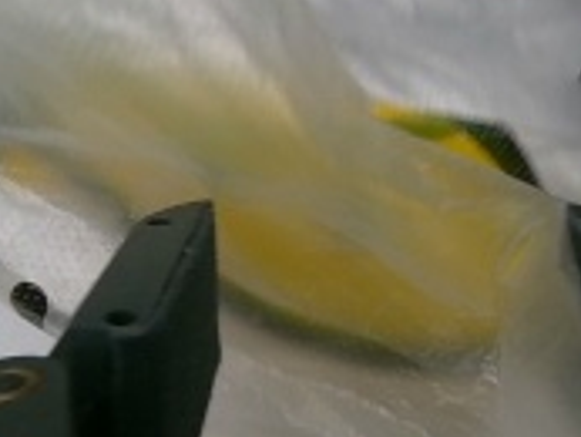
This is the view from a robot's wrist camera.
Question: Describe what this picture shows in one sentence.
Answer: A blurry close-up shows a dark gripper finger in front of a yellow and green item covered by translucent plastic, on a pale surface.

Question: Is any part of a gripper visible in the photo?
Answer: Yes, a part of the gripper is visible.

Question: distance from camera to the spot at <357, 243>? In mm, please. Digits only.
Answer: 134

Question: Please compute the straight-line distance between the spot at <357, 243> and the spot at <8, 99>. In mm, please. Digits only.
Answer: 91

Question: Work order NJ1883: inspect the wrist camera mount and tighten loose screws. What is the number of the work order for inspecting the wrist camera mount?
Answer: NJ1883

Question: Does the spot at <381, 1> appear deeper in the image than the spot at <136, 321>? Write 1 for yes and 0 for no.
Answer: 1

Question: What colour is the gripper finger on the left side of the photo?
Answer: Black or dark grey

